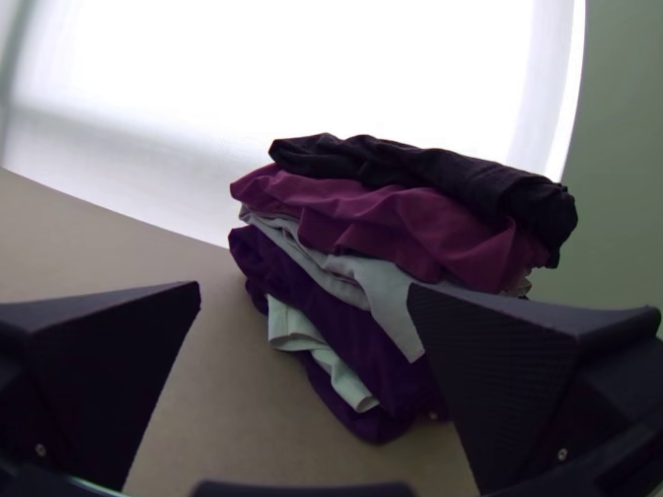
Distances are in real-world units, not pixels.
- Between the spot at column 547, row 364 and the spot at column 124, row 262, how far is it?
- 17.8 inches
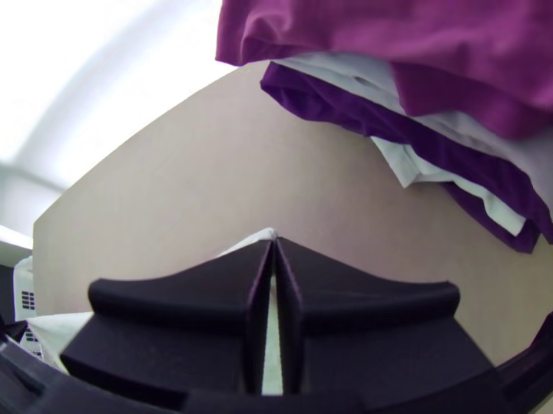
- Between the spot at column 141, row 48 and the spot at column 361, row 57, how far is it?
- 14.9 inches
